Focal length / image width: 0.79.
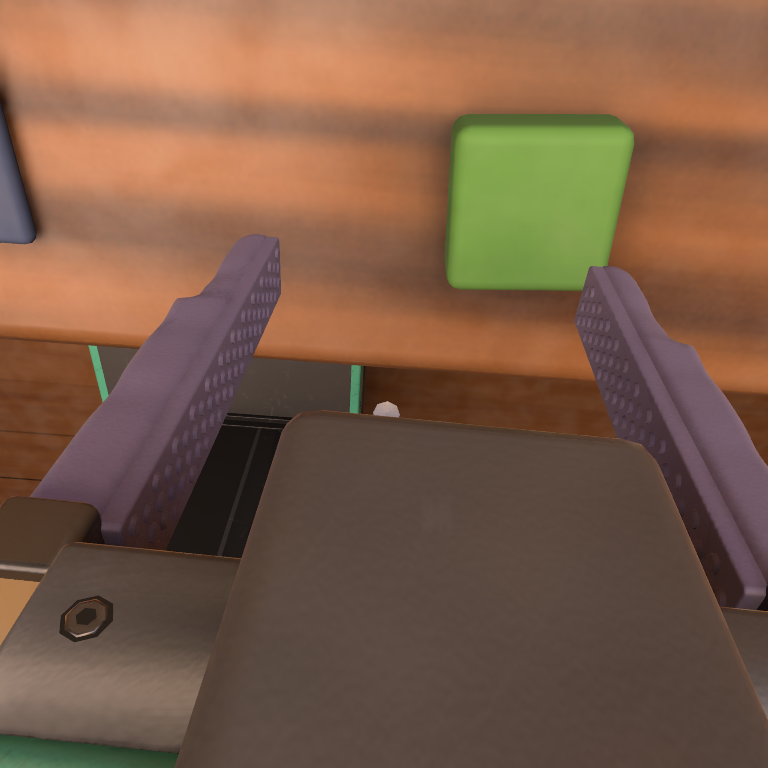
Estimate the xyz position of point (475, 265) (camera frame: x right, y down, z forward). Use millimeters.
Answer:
(31, -40, 208)

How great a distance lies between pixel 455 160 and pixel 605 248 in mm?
58

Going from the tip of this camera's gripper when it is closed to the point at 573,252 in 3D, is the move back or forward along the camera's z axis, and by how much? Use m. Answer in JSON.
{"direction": "forward", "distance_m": 0.038}

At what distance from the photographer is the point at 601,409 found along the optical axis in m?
1.216

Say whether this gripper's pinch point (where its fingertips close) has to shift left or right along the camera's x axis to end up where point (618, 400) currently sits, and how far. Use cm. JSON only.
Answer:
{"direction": "right", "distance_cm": 3.6}

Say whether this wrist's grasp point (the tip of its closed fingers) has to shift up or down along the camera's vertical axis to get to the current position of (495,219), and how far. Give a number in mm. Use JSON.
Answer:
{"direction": "up", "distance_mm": 25}

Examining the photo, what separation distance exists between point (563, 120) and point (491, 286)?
0.056 metres

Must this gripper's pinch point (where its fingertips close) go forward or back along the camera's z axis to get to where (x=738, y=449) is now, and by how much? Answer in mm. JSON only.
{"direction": "back", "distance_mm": 64}

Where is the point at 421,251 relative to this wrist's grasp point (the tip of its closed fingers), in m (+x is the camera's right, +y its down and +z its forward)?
(0.002, -0.022, 0.066)

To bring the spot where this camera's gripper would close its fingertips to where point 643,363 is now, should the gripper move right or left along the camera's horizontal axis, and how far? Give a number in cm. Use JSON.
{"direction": "right", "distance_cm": 3.9}

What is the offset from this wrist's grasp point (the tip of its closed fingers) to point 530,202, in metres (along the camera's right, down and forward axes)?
(0.034, -0.029, 0.029)

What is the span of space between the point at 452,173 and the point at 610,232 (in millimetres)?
55

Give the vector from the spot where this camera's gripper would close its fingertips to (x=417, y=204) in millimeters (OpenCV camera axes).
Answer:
(0, -36, 55)

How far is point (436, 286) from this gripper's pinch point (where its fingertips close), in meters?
0.075

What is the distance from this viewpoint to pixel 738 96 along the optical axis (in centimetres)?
19.7

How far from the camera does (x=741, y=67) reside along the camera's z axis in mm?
192

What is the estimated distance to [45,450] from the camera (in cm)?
133.8

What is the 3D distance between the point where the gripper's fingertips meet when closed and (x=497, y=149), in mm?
52

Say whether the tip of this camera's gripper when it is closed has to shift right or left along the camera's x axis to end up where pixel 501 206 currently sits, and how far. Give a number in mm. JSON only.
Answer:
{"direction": "right", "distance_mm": 25}

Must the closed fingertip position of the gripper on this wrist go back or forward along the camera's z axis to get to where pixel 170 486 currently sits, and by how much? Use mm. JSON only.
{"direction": "back", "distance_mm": 69}
